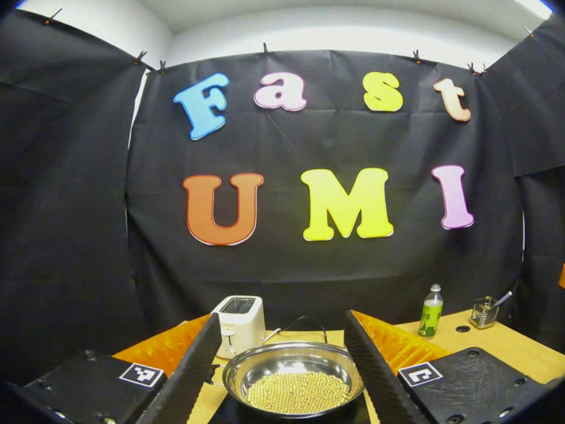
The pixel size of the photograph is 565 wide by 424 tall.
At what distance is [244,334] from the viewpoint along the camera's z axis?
0.546 metres

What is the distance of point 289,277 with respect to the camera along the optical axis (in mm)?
871

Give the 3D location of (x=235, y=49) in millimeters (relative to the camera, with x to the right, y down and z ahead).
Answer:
(-279, -1050, 1083)

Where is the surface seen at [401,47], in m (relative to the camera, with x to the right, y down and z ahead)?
(0.644, -1.031, 0.926)

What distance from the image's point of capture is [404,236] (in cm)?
84.9

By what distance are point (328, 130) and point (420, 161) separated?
0.402 metres

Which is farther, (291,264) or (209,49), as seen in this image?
(209,49)

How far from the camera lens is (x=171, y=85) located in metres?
0.927

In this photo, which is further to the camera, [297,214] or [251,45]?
[251,45]

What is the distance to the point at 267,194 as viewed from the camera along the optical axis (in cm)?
90.1

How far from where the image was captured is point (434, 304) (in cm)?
54.4

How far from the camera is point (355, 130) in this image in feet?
2.935

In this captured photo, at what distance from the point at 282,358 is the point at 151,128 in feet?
3.574

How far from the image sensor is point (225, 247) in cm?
89.6

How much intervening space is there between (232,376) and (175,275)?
2.134 feet

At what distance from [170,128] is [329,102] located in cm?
68.7
